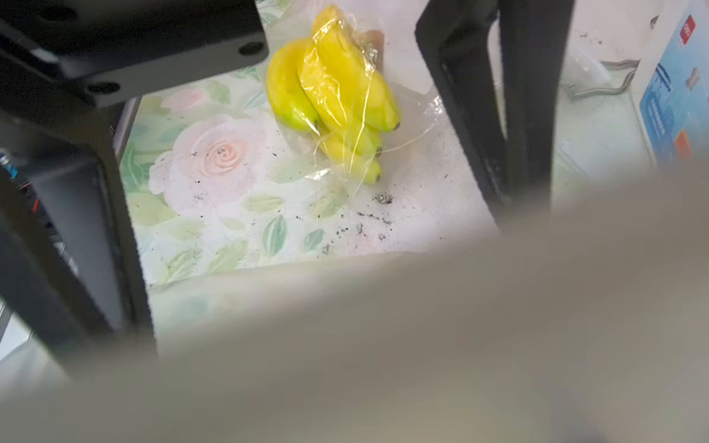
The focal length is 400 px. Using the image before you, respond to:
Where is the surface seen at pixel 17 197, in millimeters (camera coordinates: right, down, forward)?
(-63, -4, 81)

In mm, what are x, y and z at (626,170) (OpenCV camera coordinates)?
(240, -42, 329)

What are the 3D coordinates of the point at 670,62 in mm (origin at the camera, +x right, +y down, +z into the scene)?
(250, -117, 290)

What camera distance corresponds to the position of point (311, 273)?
314mm

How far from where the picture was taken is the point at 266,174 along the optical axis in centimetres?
37.2

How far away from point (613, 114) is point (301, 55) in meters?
0.302

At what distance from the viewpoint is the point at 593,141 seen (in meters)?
0.351

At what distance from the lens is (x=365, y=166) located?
34.1cm

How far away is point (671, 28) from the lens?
28.9 cm

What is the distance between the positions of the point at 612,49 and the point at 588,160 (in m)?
0.170

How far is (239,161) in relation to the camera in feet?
1.259

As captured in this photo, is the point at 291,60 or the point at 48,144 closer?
the point at 48,144

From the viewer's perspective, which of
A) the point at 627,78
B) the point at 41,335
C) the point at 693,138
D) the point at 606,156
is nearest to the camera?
the point at 41,335

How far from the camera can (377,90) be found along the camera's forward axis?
0.313 metres

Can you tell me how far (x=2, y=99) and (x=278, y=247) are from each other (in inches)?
9.78

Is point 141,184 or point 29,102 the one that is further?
point 141,184

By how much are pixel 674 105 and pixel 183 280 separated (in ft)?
1.315

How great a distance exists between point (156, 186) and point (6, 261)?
0.322 meters

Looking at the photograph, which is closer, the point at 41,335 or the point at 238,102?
the point at 41,335

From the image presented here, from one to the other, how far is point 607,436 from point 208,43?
0.278 metres

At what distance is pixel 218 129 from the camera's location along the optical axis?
41.0 centimetres

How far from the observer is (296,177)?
0.367m

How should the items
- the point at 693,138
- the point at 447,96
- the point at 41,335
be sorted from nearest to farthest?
the point at 41,335
the point at 447,96
the point at 693,138
